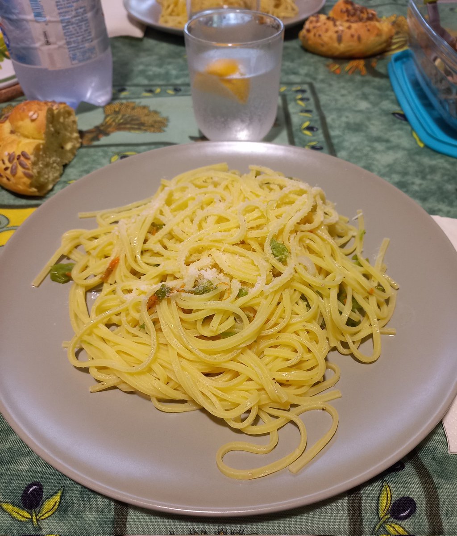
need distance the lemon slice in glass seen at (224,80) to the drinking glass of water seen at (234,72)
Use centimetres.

About 0.9 cm

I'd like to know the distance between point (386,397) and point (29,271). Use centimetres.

About 20.0 cm

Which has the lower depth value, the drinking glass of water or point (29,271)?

Point (29,271)

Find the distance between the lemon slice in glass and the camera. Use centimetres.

About 41.8 cm

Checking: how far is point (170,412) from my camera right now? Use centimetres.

About 29.2 cm

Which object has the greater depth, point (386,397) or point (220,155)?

Point (220,155)

